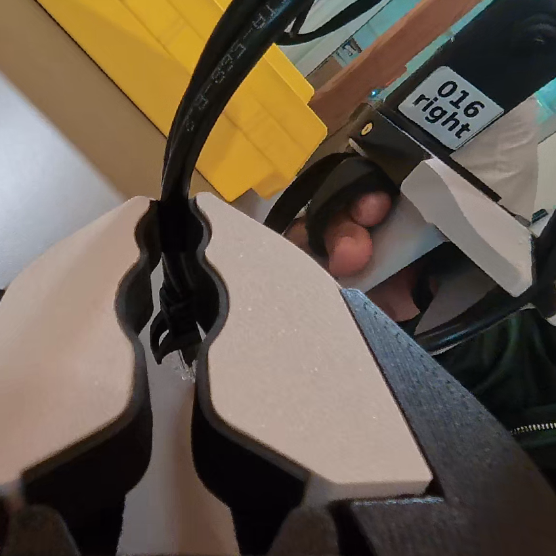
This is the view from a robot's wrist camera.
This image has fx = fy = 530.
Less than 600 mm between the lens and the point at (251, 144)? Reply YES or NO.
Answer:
YES
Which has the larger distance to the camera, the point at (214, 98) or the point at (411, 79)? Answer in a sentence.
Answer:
The point at (411, 79) is the farther one.
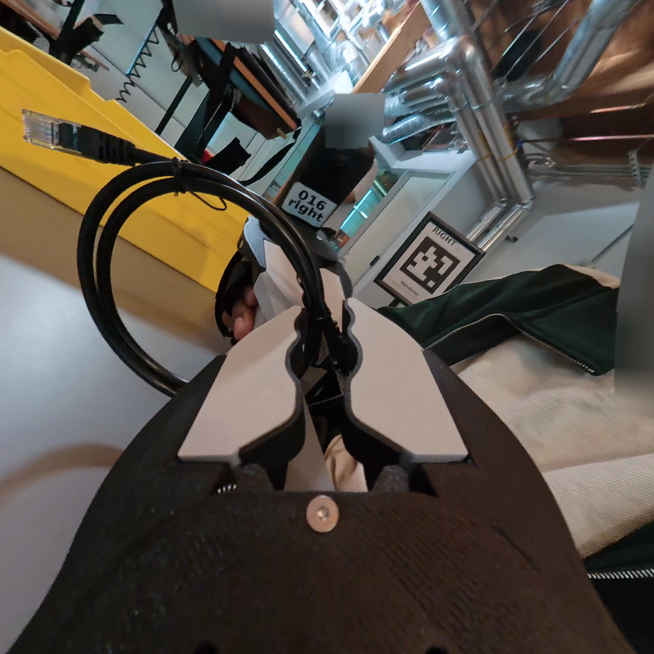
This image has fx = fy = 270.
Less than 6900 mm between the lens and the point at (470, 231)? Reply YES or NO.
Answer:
YES
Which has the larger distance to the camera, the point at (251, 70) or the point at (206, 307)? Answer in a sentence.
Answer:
The point at (251, 70) is the farther one.
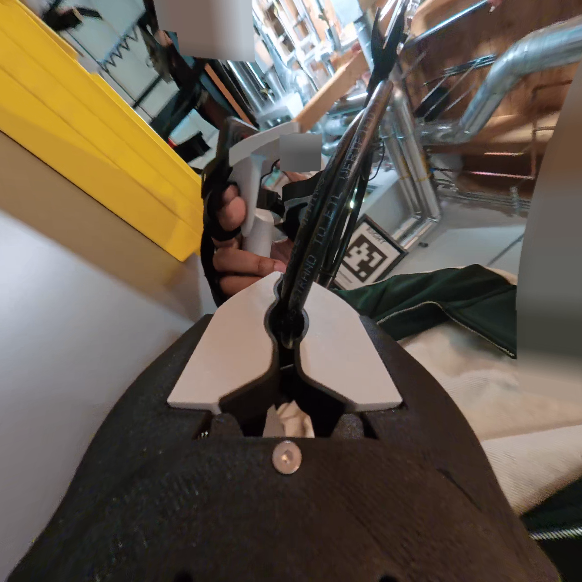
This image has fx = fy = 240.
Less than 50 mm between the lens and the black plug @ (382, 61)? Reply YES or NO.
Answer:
NO
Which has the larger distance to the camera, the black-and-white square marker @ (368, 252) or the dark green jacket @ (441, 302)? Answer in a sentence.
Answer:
The black-and-white square marker is the farther one.
